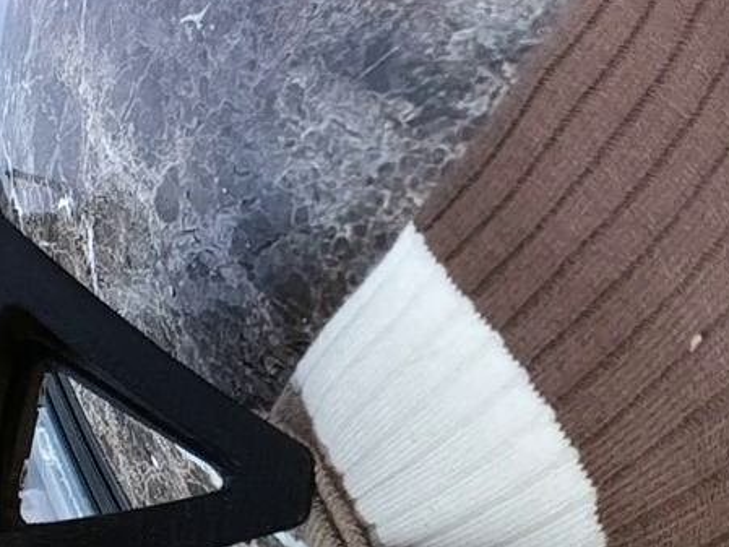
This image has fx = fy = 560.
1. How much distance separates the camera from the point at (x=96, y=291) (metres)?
about 0.203m
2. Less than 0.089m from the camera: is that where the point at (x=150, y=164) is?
no
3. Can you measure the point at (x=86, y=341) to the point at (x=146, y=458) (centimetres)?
about 11.1cm
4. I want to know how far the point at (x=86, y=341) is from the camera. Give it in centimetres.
about 8.4cm
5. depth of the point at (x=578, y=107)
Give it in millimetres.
about 64mm
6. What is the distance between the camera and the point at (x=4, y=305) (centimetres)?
about 7.6cm
